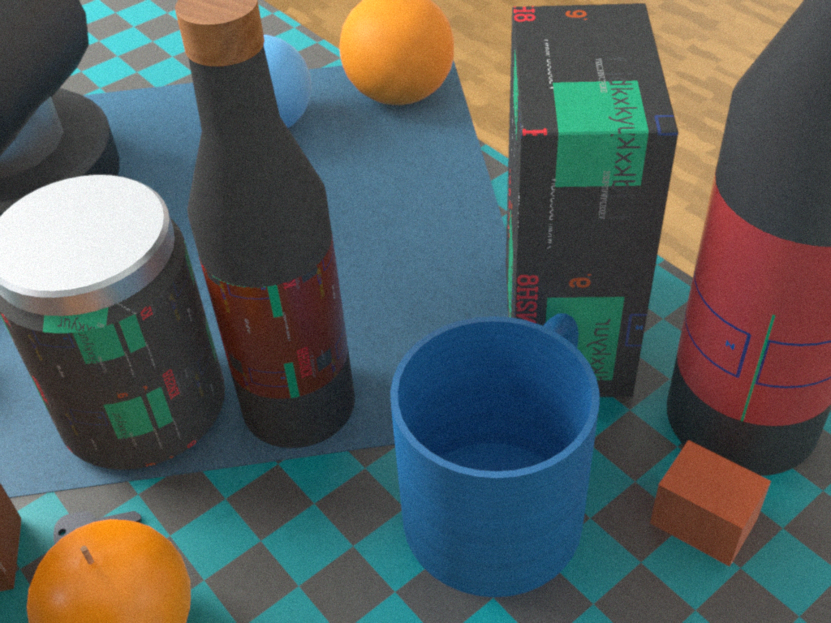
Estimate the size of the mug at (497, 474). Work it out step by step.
Physical size ≈ 12.5 cm
Edge pixels: (491, 316), (503, 596)
Apparent size = sqrt((503 - 491)^2 + (596 - 316)^2) = 280 px
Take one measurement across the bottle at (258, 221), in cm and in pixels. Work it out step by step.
Physical size ≈ 5.8 cm
Edge pixels: (191, 231), (328, 211)
Apparent size = sqrt((328 - 191)^2 + (231 - 211)^2) = 138 px
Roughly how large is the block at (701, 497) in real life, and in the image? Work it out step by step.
Physical size ≈ 4.3 cm
Edge pixels: (663, 477), (753, 525)
Apparent size = sqrt((753 - 663)^2 + (525 - 477)^2) = 102 px
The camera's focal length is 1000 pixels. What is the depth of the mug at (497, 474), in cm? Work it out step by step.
Depth = focal length * physical size / apparent size = 1000 * 12.5 / 280 = 44.6 cm
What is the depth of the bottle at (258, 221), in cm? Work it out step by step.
Depth = focal length * physical size / apparent size = 1000 * 5.8 / 138 = 42.0 cm
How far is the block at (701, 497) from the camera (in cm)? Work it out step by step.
Depth = focal length * physical size / apparent size = 1000 * 4.3 / 102 = 42.2 cm
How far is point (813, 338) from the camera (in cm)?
41.6
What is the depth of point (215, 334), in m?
0.568
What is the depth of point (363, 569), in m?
0.461
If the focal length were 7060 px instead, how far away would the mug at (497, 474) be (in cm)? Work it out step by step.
Depth = focal length * physical size / apparent size = 7060 * 12.5 / 280 = 315.2 cm
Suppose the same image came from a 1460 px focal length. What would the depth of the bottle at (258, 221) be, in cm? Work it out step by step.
Depth = focal length * physical size / apparent size = 1460 * 5.8 / 138 = 61.4 cm
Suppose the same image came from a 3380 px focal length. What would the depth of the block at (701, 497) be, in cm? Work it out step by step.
Depth = focal length * physical size / apparent size = 3380 * 4.3 / 102 = 142.5 cm
